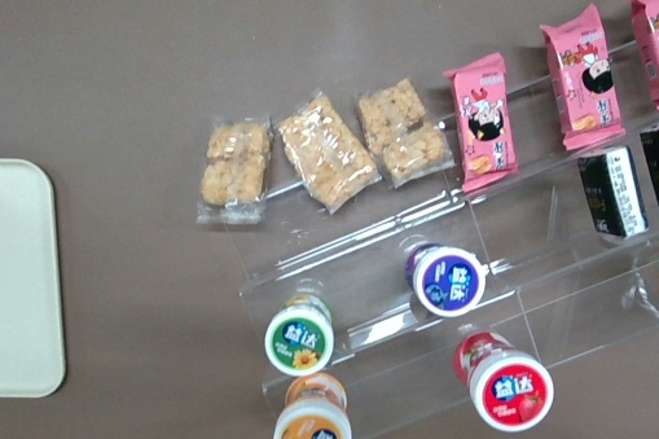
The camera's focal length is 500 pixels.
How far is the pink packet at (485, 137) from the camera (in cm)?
47.1
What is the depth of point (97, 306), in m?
0.56
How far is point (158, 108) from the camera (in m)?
0.53
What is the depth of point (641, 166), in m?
0.49
